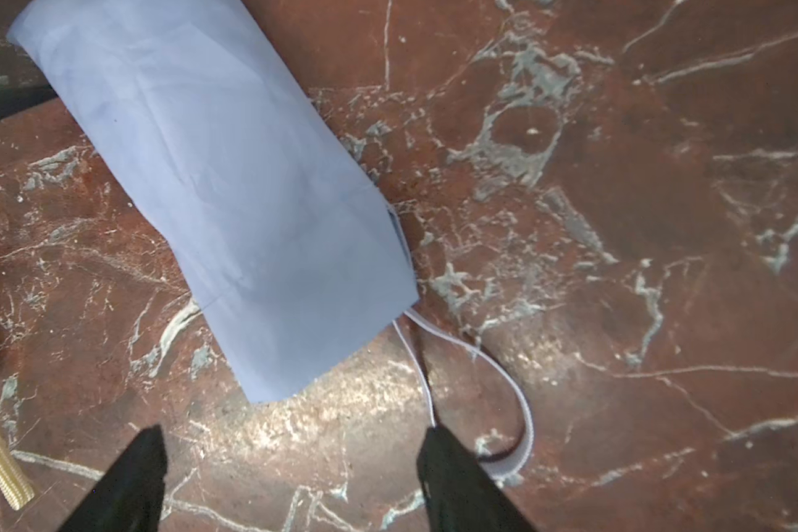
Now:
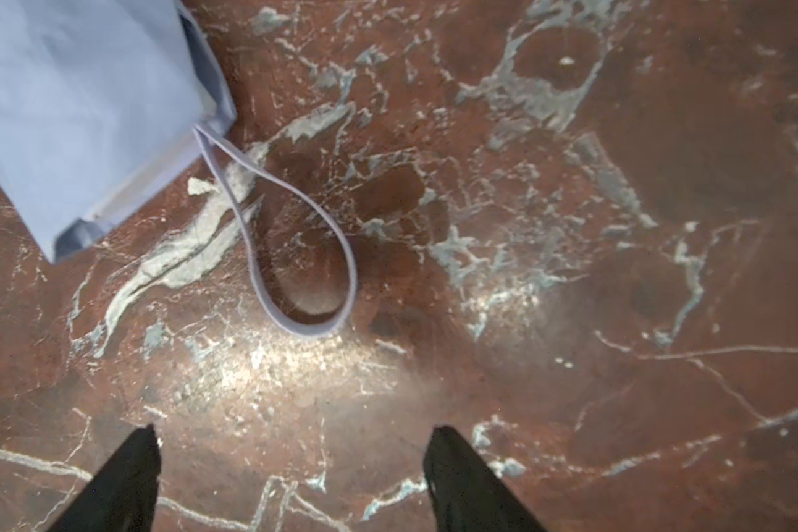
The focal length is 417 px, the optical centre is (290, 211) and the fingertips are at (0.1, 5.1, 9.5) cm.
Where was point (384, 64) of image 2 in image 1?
[388, 135]
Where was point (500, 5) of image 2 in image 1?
[477, 90]
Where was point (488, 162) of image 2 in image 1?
[474, 210]
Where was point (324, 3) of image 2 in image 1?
[340, 89]
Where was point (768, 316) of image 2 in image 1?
[720, 339]
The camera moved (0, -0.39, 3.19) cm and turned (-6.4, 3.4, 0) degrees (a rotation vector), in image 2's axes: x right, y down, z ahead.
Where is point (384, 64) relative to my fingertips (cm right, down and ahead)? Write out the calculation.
Same point in image 1: (388, 135)
Lens distortion: small, but non-square pixels can throw off triangulation
Estimated depth ≈ 12.4 cm
Right of the camera ≈ 2.8 cm
Down from the camera ≈ -4.1 cm
Offset = (right, down, depth) - fingertips = (2.8, -4.1, 12.4) - (0.1, 5.1, 9.5) = (2.7, -9.2, 2.9) cm
Would the fingertips close on that exact spot? no
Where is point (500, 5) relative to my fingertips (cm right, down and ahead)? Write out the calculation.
Same point in image 1: (477, 90)
Lens distortion: small
Without the rotation = (477, 90) rotated by (6.4, -3.4, 0) degrees = (455, 41)
Disparity in x = 455 - 500 = -45 px
Pixels from centre = 455 - 290 = 165 px
Depth = (focal length · move right - pixels from centre · move ahead) / disparity = (417 · 0 - 165 · 3.19) / (-45) = (0 - 526.35) / (-45) = -526.35 / (-45) = 11.7 cm
Right of the camera ≈ 5.9 cm
Down from the camera ≈ -5.4 cm
Offset = (right, down, depth) - fingertips = (5.9, -5.4, 11.7) - (0.1, 5.1, 9.5) = (5.8, -10.5, 2.2) cm
Would the fingertips close on that exact spot? no
